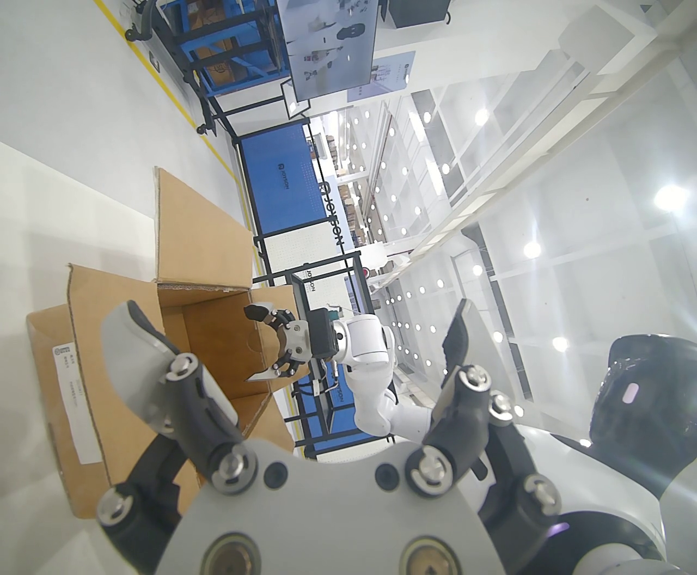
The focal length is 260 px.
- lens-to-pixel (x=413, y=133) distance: 4.96 m
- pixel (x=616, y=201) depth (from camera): 3.36 m
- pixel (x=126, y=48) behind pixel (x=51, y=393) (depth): 1.22 m
